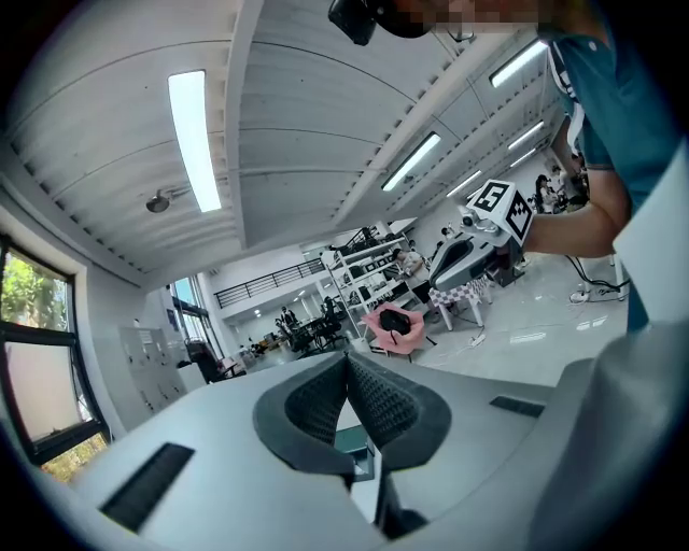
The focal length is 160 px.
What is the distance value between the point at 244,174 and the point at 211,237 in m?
1.68

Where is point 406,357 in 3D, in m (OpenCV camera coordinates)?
(1.287, 1.856, 3.169)

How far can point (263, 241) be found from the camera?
12.146ft

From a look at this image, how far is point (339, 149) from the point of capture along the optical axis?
2427 millimetres

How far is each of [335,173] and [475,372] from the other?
165.72 inches

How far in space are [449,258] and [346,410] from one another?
3.14 m

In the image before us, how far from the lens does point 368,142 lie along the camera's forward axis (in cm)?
252.2

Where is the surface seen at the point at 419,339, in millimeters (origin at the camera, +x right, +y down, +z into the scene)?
(1399, 1302, 2862)

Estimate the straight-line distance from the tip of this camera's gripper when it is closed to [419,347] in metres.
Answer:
3.93

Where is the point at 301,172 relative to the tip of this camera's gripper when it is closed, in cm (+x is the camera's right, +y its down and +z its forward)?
(-81.3, -184.3, 248.2)

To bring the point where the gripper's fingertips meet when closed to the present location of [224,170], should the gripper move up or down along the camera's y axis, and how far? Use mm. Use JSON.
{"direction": "up", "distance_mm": 1497}

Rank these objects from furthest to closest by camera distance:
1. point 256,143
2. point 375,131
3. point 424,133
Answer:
1. point 424,133
2. point 375,131
3. point 256,143

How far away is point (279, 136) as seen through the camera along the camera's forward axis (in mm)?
1718

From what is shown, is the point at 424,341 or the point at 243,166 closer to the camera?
the point at 243,166

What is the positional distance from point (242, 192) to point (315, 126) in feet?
5.16

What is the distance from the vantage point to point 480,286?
282.0cm

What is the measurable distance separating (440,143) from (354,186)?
262.0 centimetres

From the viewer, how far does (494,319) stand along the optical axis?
2.55 metres

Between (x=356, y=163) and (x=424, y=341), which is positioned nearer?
(x=356, y=163)

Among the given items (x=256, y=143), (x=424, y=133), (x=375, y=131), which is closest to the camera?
(x=256, y=143)

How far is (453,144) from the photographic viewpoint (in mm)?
3393

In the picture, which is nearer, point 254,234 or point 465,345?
point 465,345

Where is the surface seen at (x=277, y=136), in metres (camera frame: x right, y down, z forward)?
(-0.935, -1.833, 1.701)

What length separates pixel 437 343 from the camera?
9.894ft

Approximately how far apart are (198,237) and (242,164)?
1.86 meters

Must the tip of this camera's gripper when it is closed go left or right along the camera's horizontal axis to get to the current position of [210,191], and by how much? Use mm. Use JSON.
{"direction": "left", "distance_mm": 1594}

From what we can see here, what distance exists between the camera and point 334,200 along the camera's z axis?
3.97 metres
